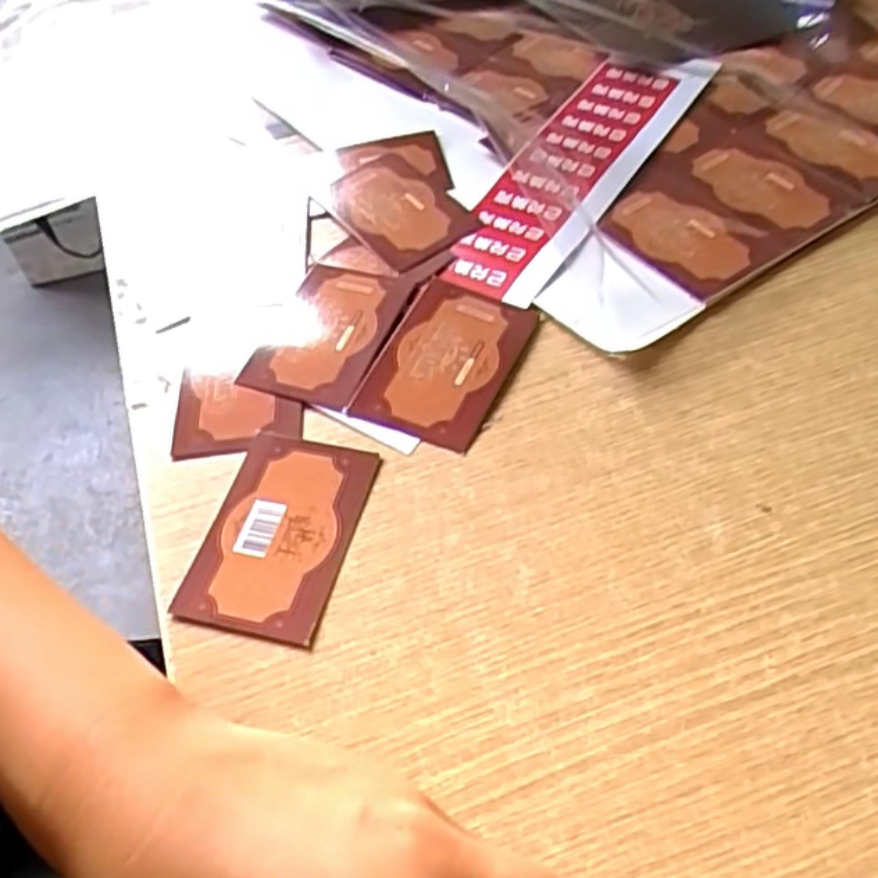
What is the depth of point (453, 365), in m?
0.36
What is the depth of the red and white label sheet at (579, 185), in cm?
43.2
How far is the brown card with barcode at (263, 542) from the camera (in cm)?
31.3
